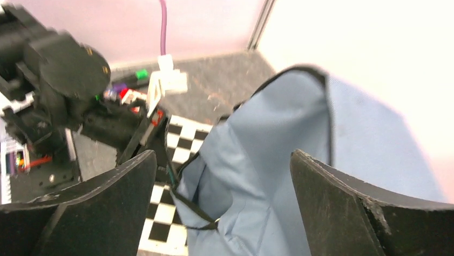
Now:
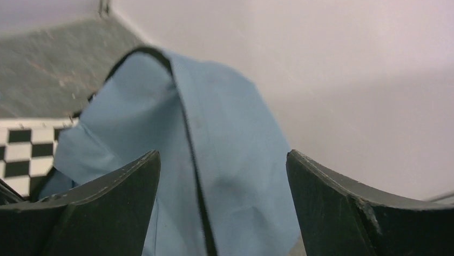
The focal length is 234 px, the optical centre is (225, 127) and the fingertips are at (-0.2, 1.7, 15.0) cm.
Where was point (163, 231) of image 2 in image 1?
[269, 238]
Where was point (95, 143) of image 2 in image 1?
[233, 142]
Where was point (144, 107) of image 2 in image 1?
[290, 117]
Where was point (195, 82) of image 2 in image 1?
[344, 98]
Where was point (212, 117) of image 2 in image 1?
[353, 131]
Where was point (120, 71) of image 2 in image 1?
[270, 86]
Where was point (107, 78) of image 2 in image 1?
[256, 92]
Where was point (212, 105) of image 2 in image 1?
[355, 121]
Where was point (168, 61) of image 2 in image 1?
[323, 77]
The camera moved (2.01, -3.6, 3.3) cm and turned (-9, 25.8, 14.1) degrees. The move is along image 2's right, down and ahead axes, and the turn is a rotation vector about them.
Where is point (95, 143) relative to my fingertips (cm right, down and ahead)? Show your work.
Match in image 1: (233, 142)
Lens distortion: small
Corrected for the turn = (233, 142) rotated by (9, -25.8, -14.1) degrees = (121, 116)
Disparity in y = 116 - 143 = -27 px
Pixels from centre = 116 - 127 = -11 px
Depth = (focal length * move down - pixels from centre * move ahead) / disparity = (234 * (-3.6) - (-11) * 3.3) / (-27) = (-842.4 - (-36.3)) / (-27) = -806.1 / (-27) = 29.9 cm
Right of the camera: about -16.8 cm
Down from the camera: about 2.1 cm
From the fingertips = (right, down, depth) - fingertips = (-16.8, 2.1, 29.9) - (-0.2, 1.7, 15.0) = (-16.6, 0.4, 14.9) cm
Would closing now pinch that exact spot? no
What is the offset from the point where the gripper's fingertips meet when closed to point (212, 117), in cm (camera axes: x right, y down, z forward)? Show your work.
Match in image 1: (353, 131)
Lens distortion: small
Corrected for the turn = (353, 131) rotated by (9, -25.8, -14.1) degrees = (232, 80)
Disparity in y = 80 - 117 = -37 px
Pixels from centre = 80 - 127 = -47 px
Depth = (focal length * move down - pixels from centre * move ahead) / disparity = (234 * (-3.6) - (-47) * 3.3) / (-37) = (-842.4 - (-155.1)) / (-37) = -687.3 / (-37) = 18.6 cm
Right of the camera = (x - centre x) * depth / focal length = (212 - 225) * 18.6 / 234 = -1.0 cm
Down from the camera = (y - centre y) * depth / focal length = (117 - 127) * 18.6 / 234 = -0.8 cm
From the fingertips = (right, down, depth) - fingertips = (-1.0, -0.8, 18.6) - (-0.2, 1.7, 15.0) = (-0.8, -2.5, 3.6) cm
Would closing now pinch that exact spot? no
